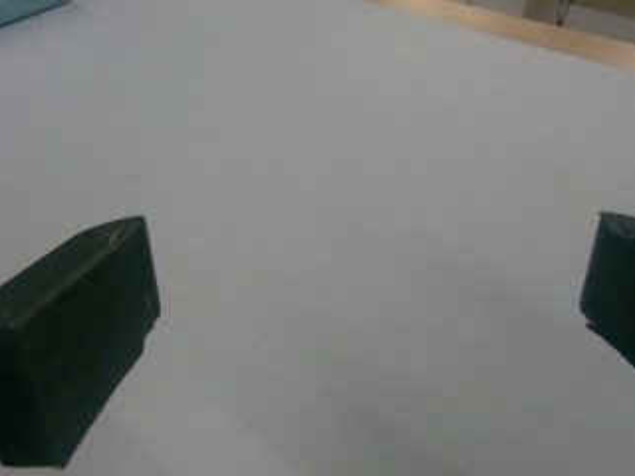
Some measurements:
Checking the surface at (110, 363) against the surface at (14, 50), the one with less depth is the surface at (110, 363).
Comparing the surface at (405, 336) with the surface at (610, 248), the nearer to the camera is the surface at (610, 248).
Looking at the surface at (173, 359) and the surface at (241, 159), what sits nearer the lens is the surface at (173, 359).
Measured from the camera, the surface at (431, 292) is 19.0 centimetres away.
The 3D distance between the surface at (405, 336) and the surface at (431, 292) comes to 2.5 centimetres.
